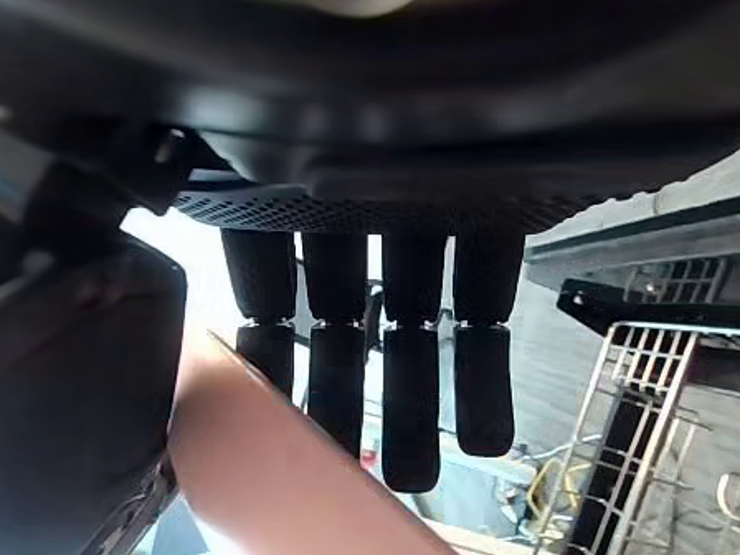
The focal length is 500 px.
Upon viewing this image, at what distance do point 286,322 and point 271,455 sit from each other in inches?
2.97

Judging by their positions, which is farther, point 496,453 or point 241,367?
point 496,453

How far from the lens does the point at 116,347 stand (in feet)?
0.206

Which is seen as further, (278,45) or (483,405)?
(483,405)

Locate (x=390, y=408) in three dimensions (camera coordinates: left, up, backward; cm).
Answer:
(-0.6, -4.0, -14.9)

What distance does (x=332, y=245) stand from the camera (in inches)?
5.57

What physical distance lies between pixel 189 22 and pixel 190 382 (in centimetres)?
6.5

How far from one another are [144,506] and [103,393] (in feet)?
0.111

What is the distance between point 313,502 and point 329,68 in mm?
59

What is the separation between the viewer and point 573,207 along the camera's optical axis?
0.249 ft

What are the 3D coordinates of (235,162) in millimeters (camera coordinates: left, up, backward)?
(17, 14, -64)

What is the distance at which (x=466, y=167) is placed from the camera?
0.061 metres

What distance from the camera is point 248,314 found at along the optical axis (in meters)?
0.148

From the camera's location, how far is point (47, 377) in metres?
0.056

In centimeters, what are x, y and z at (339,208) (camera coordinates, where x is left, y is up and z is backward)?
(0.6, 1.2, -9.2)

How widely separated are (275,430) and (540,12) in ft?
0.221

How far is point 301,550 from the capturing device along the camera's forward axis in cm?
7.0

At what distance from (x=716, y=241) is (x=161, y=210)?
0.340 m

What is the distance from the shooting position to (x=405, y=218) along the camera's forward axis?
0.313ft

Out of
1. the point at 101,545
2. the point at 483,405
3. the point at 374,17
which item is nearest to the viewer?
the point at 374,17

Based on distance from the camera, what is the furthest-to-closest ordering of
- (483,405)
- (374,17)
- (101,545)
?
(483,405), (101,545), (374,17)

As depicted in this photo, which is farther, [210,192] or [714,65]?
[210,192]

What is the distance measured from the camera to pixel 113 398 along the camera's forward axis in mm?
65
